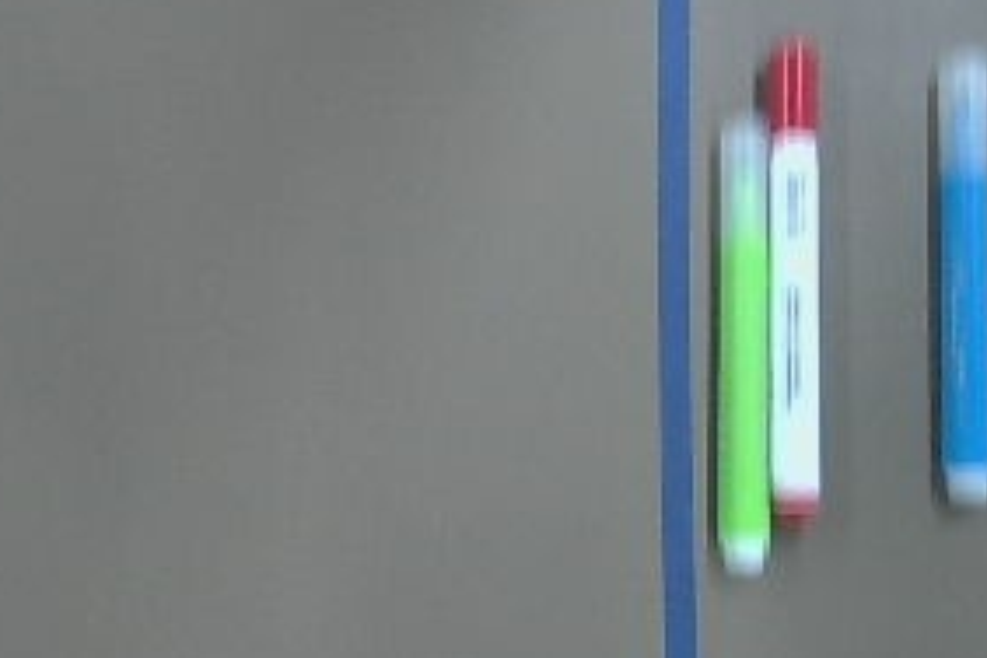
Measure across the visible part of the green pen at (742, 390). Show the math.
True size ≈ 14.1 cm
Edges: (742, 117), (742, 575)
Apparent size = 575 − 117 = 458 px
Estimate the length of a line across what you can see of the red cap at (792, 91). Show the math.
True size ≈ 2.8 cm
Edges: (792, 40), (792, 127)
Apparent size = 127 − 40 = 87 px
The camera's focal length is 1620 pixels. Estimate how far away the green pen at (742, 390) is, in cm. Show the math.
Depth = focal length × true size / apparent size = 1620 × 14.1 / 458 = 49.9 cm
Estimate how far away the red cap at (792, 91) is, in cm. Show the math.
Depth = focal length × true size / apparent size = 1620 × 2.8 / 87 = 52.1 cm
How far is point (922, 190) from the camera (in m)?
0.503
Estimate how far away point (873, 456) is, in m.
0.503
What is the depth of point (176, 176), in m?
0.509
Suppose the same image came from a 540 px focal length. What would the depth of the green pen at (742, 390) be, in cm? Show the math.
Depth = focal length × true size / apparent size = 540 × 14.1 / 458 = 16.6 cm
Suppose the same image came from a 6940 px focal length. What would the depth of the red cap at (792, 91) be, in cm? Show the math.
Depth = focal length × true size / apparent size = 6940 × 2.8 / 87 = 223.4 cm
